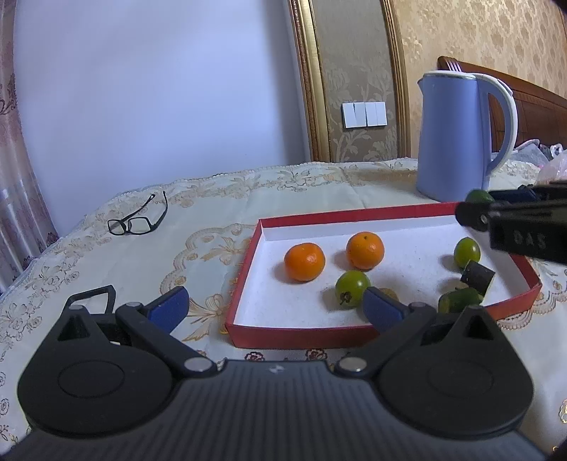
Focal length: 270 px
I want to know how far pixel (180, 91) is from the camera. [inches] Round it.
32 inches.

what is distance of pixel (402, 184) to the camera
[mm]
485 millimeters.

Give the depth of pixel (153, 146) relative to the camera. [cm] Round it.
89 centimeters.

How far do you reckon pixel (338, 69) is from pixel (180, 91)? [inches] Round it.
22 inches.

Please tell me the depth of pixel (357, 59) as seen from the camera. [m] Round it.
0.76 meters.

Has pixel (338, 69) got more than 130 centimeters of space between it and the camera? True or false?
False.

